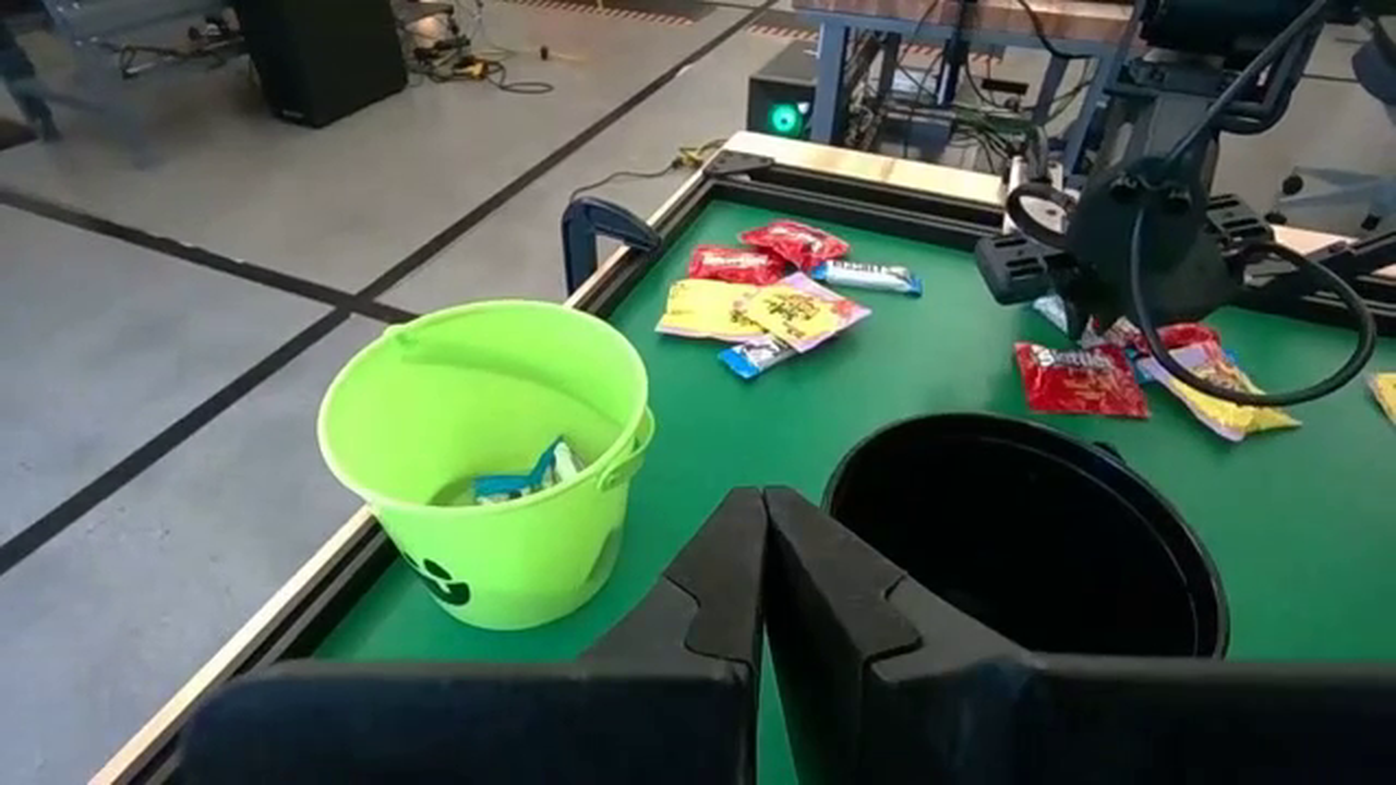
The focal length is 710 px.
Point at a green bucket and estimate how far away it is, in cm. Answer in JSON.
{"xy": [507, 373], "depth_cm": 39.8}
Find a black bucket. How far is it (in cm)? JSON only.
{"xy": [1006, 509], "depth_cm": 32.1}
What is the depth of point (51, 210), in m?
2.469
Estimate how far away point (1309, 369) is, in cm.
52.4
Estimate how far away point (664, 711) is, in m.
0.035
